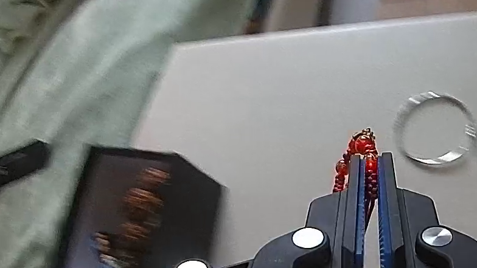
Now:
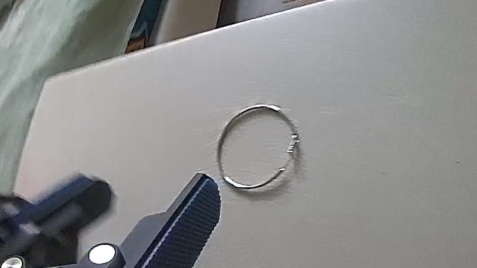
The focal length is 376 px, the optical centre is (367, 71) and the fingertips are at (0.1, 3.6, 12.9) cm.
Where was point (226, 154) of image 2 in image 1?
[405, 133]
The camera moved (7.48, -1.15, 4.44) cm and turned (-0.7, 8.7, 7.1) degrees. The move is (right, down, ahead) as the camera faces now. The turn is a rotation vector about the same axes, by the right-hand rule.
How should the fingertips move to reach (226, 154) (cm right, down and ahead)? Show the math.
In image 1: (405, 133)
Lens distortion: too large to triangulate
Estimated depth ≈ 20.3 cm
Right of the camera ≈ -8.2 cm
Down from the camera ≈ 4.8 cm
Offset = (right, down, depth) - fingertips = (-8.2, 4.8, 20.3) - (0.1, 3.6, 12.9) = (-8.3, 1.2, 7.4) cm
Would the fingertips close on that exact spot? no
